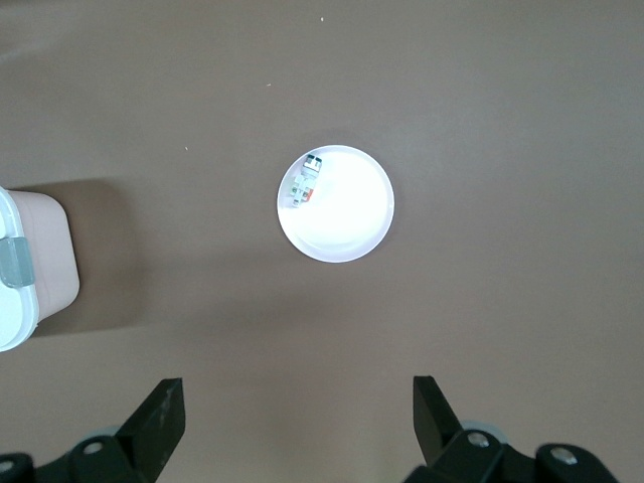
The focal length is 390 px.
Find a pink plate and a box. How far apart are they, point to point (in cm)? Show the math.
Pink plate: at (347, 227), depth ≈ 63.0 cm
Box: at (26, 272), depth ≈ 50.7 cm
Gap in the image plane ≈ 43.4 cm
Depth gap = 63.0 - 50.7 = 12.3 cm
Total distance = √(gap in the image plane² + depth gap²) = √(43.4² + 12.3²) = 45.1 cm
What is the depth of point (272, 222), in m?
0.638
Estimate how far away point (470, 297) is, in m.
0.640
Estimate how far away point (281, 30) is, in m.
0.600
